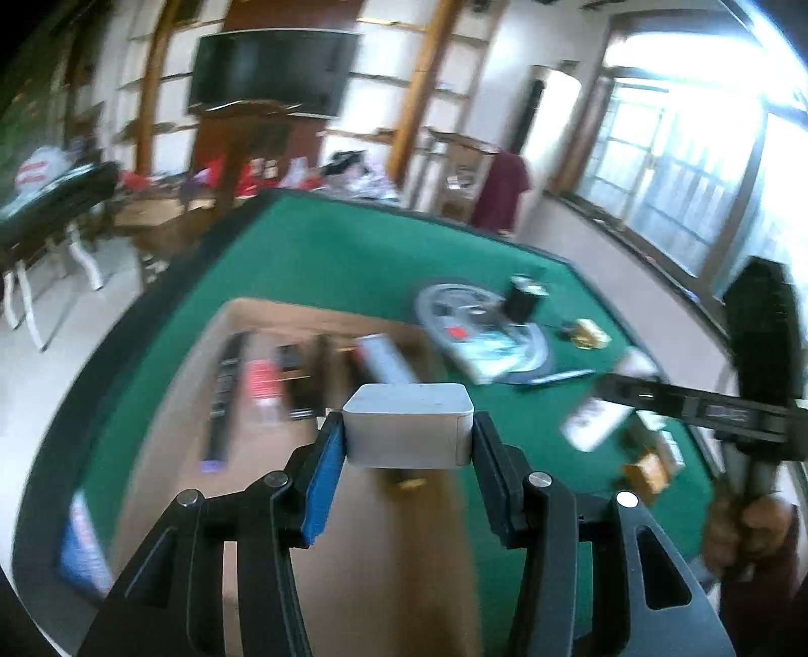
Q: After spinning the image half a turn, is the open cardboard box at pixel (261, 459) on the left-hand side?
A: no
Q: Measuring x from the photo's centre, increasing to the right, is the open cardboard box at pixel (261, 459)'s horizontal error positive or negative?
A: negative
